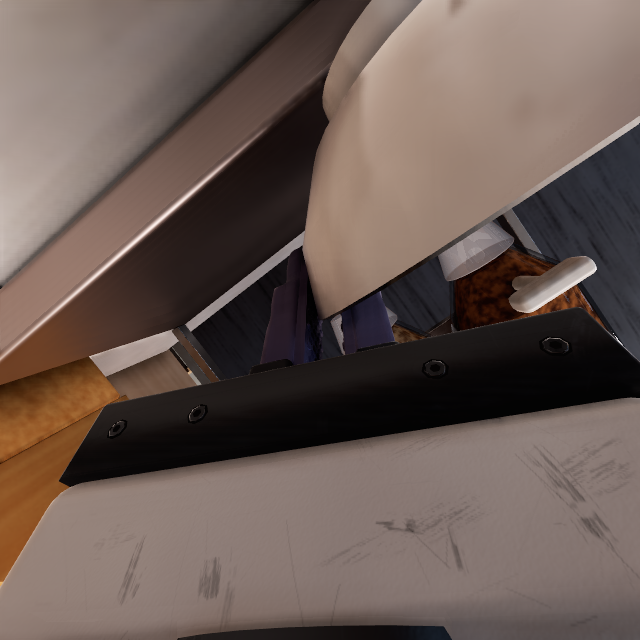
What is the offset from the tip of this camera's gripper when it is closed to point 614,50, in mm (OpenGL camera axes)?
(38, 9, 106)

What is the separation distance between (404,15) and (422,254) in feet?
0.24

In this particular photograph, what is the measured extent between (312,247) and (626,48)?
70mm

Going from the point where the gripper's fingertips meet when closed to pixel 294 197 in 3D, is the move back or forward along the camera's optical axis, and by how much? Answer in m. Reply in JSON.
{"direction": "forward", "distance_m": 0.105}

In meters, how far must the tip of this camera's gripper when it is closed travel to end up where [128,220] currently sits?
0.10

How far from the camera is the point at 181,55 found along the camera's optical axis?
0.393 ft

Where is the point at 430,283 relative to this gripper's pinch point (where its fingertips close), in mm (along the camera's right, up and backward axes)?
(637, 183, -1654)

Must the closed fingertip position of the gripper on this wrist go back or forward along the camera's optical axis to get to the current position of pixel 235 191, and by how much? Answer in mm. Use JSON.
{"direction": "forward", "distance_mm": 28}

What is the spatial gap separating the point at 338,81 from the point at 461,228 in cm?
7.7

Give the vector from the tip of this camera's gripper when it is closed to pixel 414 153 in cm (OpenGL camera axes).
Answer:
(1.4, 0.3, 9.0)

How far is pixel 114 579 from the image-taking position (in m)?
0.05

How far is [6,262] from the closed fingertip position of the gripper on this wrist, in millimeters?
160

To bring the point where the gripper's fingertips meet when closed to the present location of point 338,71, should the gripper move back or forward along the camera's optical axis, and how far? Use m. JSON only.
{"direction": "back", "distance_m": 0.052}

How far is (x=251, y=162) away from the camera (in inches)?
6.32

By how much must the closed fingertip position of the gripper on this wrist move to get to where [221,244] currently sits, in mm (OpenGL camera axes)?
(-80, 29, -90)

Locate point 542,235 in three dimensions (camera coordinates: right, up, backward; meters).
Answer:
(1.228, 0.466, -1.717)

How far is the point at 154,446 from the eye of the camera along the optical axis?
64 mm

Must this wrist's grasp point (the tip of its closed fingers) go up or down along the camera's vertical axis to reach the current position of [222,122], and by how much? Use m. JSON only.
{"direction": "up", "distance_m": 0.063}

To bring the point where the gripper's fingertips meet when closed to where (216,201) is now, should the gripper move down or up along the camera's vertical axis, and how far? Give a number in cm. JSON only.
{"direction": "up", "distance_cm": 3.7}

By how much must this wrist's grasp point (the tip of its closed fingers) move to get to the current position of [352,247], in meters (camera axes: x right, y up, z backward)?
(0.004, -0.012, 0.076)
